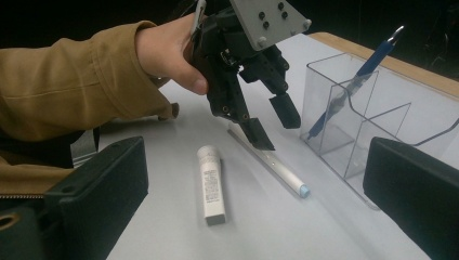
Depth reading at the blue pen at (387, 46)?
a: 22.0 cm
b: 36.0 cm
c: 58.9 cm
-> a
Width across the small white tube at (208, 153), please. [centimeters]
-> 1.9 cm
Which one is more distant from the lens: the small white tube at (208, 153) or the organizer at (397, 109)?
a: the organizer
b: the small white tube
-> b
